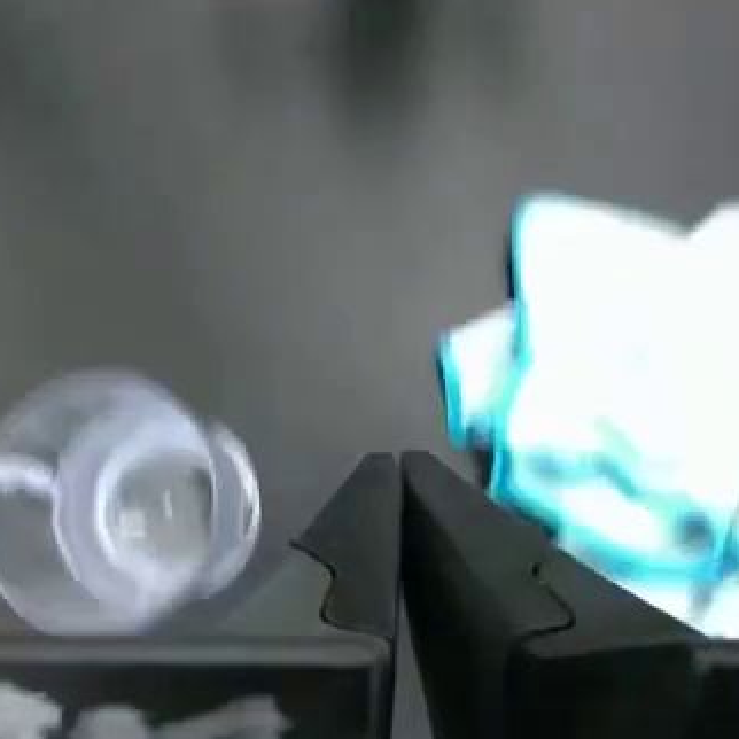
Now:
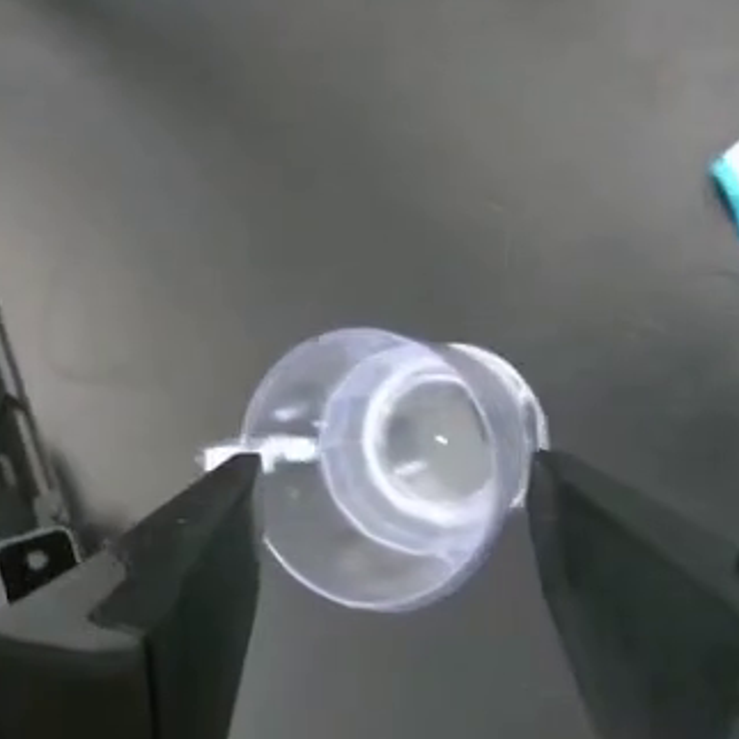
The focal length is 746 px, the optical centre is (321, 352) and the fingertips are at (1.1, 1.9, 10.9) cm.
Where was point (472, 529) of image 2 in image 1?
[163, 598]
